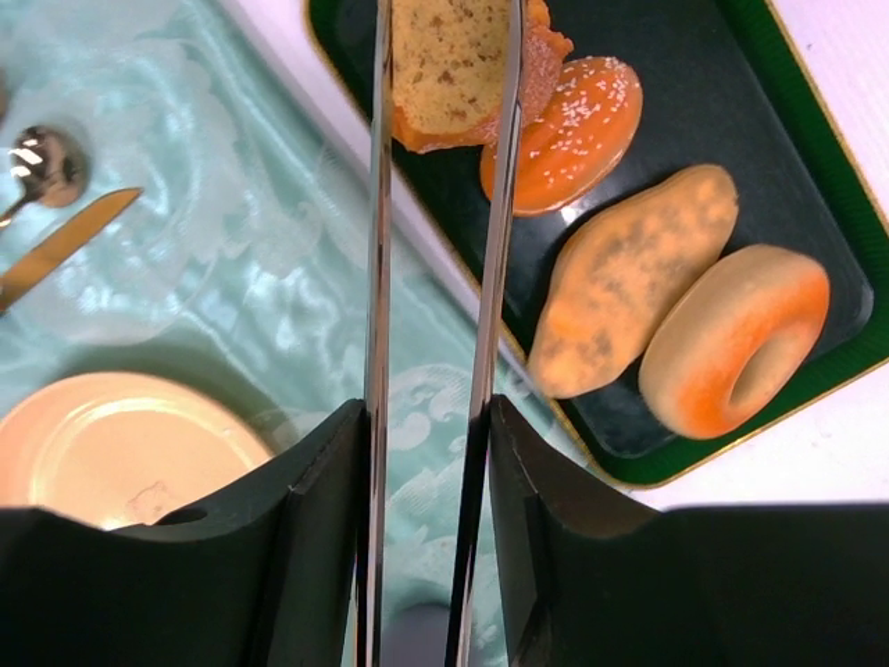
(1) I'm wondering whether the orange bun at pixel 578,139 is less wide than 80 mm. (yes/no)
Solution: Yes
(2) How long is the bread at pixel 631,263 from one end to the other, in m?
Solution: 0.127
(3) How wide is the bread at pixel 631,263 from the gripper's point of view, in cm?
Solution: 5.7
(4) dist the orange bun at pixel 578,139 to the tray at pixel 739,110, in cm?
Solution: 9.8
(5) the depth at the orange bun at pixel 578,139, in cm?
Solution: 23.6
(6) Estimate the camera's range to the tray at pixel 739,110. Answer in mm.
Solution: 269
